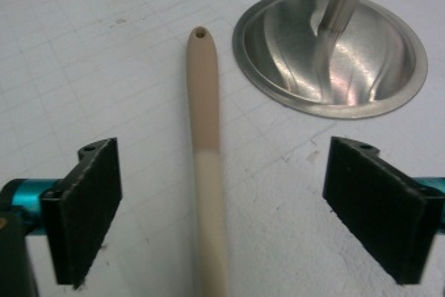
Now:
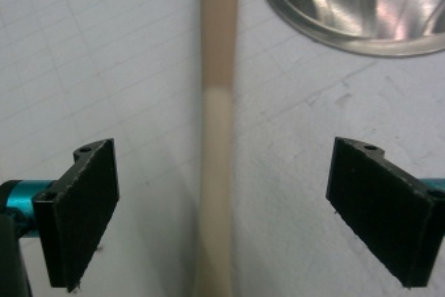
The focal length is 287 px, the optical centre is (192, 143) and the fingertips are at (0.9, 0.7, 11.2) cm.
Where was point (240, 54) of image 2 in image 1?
[224, 118]
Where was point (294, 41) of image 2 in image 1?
[268, 106]
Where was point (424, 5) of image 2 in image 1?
[366, 78]
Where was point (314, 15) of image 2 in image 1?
[282, 84]
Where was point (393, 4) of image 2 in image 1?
[342, 77]
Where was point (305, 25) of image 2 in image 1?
[275, 93]
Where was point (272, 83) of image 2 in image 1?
[252, 143]
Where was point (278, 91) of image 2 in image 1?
[258, 150]
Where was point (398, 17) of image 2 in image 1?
[348, 88]
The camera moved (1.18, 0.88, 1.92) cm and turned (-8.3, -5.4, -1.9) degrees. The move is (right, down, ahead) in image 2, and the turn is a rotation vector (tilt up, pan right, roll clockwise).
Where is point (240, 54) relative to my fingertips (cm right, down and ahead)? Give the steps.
Same point in image 1: (224, 118)
Lens distortion: small
With the camera's turn undone = (224, 118) rotated by (8.3, 5.4, 1.9) degrees = (254, 76)
Shift in y = 76 − 54 = 22 px
Pixels from centre = 76 − 143 = -67 px
Depth = (focal length × move down − pixels from centre × move ahead) ÷ shift = (287 × 0.88 − (-67) × 1.92) ÷ 22 = (252.56 − (-128.64)) ÷ 22 = 381.2 ÷ 22 = 17.3 cm
Right of the camera = (x − centre x) × depth ÷ focal length = (240 − 192) × 17.3 ÷ 287 = 2.9 cm
Down from the camera = (y − centre y) × depth ÷ focal length = (54 − 143) × 17.3 ÷ 287 = -5.4 cm
From the fingertips = (right, down, depth) − fingertips = (2.9, -5.4, 17.3) − (0.9, 0.7, 11.2) = (2.0, -6.1, 6.1) cm
Between the fingers? no
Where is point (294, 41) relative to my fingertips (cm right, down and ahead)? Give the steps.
Same point in image 1: (268, 106)
Lens distortion: small
With the camera's turn undone = (268, 106) rotated by (8.3, 5.4, 1.9) degrees = (303, 64)
Shift in y = 64 − 41 = 23 px
Pixels from centre = 64 − 143 = -79 px
Depth = (focal length × move down − pixels from centre × move ahead) ÷ shift = (287 × 0.88 − (-79) × 1.92) ÷ 23 = (252.56 − (-151.68)) ÷ 23 = 404.24 ÷ 23 = 17.6 cm
Right of the camera = (x − centre x) × depth ÷ focal length = (294 − 192) × 17.6 ÷ 287 = 6.3 cm
Down from the camera = (y − centre y) × depth ÷ focal length = (41 − 143) × 17.6 ÷ 287 = -6.3 cm
From the fingertips = (right, down, depth) − fingertips = (6.3, -6.3, 17.6) − (0.9, 0.7, 11.2) = (5.4, -7.0, 6.4) cm
Between the fingers? no
